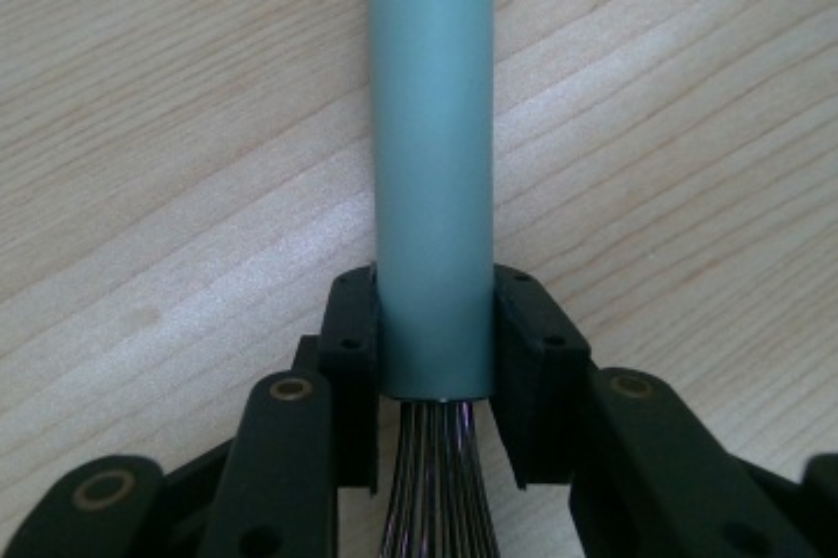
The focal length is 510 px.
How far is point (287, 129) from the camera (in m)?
0.117
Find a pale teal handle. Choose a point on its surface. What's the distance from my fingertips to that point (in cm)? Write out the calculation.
Where the fingertips would meet: pixel (420, 312), depth ≈ 11.4 cm
Pale teal handle: pixel (429, 33), depth ≈ 8.1 cm
Ahead = object depth - fingertip depth = 8.1 - 11.4 = -3.3 cm
Right of the fingertips ≈ -0.1 cm
Down from the fingertips ≈ -4.7 cm
Straight-line distance = √(ahead² + right² + down²) = √((-3.3)² + (-0.1)² + (-4.7)²) = 5.7 cm
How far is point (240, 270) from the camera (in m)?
0.116
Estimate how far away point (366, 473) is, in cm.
7.8
